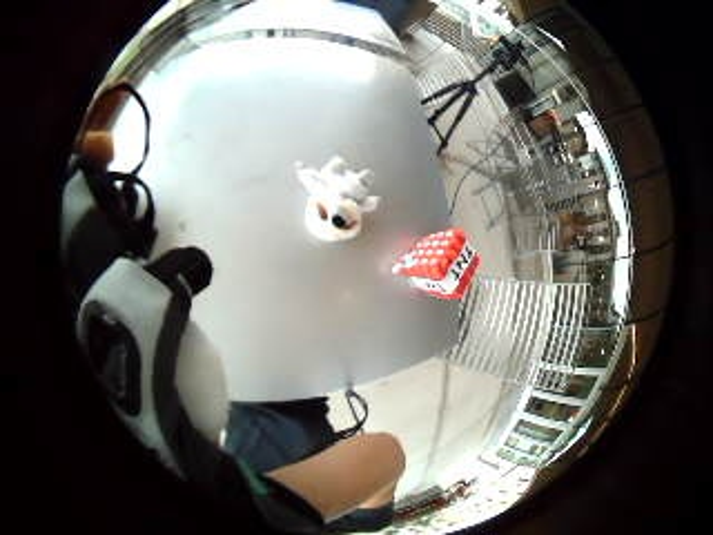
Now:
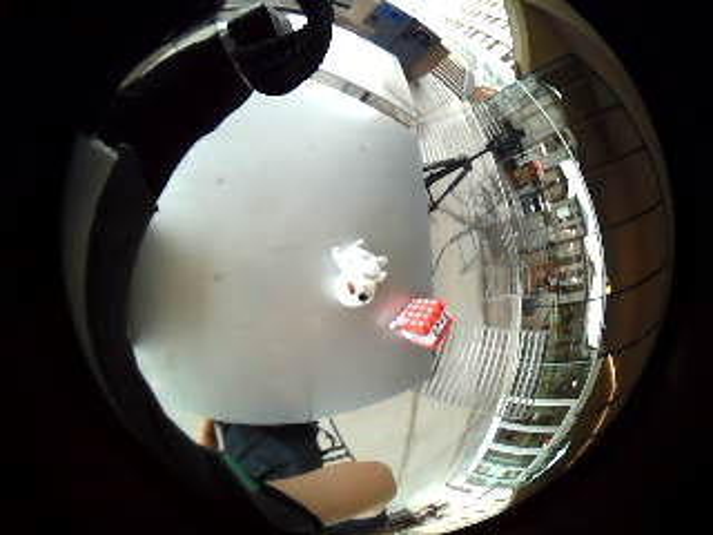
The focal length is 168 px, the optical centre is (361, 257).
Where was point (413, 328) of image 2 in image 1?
[424, 270]
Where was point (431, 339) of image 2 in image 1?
[451, 286]
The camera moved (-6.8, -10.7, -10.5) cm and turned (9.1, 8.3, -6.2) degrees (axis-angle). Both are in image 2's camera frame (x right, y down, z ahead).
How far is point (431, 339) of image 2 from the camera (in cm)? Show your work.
Same point in image 1: (451, 286)
Lens distortion: too large to triangulate
Depth by eye ~ 39.6 cm
